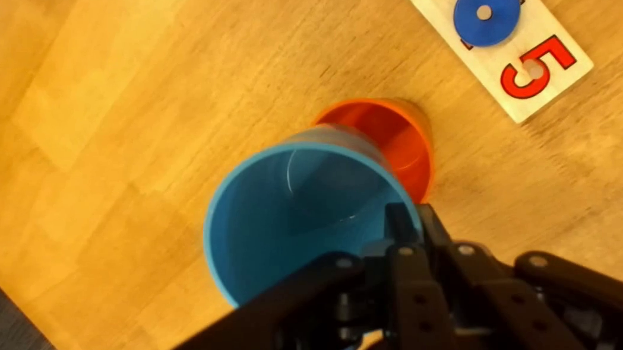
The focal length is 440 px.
**Question:** Give me the range from the camera to the blue disc located at 472,25.
**Answer:** 26.1 centimetres.

**Question:** Using depth, how far is the blue disc located at 472,25 from the spot at pixel 77,15?
**Answer:** 32.7 centimetres.

**Question:** I'm wondering how far the spot at pixel 151,177 is from the spot at pixel 129,47.
**Answer:** 11.6 centimetres.

**Question:** How far back from the lens is the spot at pixel 126,136?
**Answer:** 41.2 centimetres.

**Question:** How far is the spot at pixel 129,47 from me, looking through this camera?
**Answer:** 38.2 centimetres.

**Question:** Find the distance between the spot at pixel 490,162 and the camera.
**Answer:** 29.8 centimetres.

**Question:** How far off is the spot at pixel 550,277 from whoever took this picture?
**Answer:** 11.0 centimetres.

